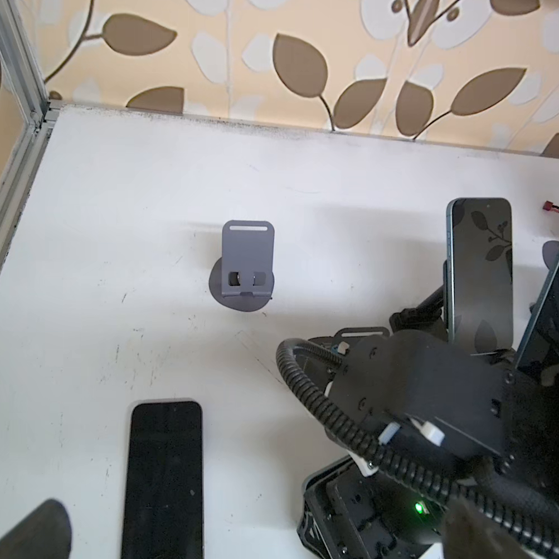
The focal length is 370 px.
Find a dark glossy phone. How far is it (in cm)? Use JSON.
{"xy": [164, 472], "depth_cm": 35.4}
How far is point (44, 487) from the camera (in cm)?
34.1
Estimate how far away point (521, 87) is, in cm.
64.9
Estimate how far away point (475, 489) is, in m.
0.145
